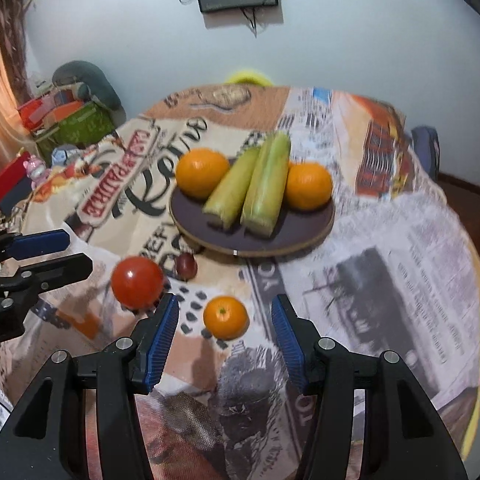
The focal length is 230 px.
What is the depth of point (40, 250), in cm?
14.0
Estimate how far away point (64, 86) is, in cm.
97.2
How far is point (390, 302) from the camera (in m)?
0.168
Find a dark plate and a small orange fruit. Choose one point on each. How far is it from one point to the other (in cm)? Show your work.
Dark plate: at (298, 230), depth ≈ 22.7 cm
Small orange fruit: at (200, 170), depth ≈ 24.6 cm
Gap across the image ≈ 12.4 cm
Depth gap = 24.6 - 22.7 = 1.9 cm
Distance = √(gap across the image² + depth gap²) = √(12.4² + 1.9²) = 12.5 cm
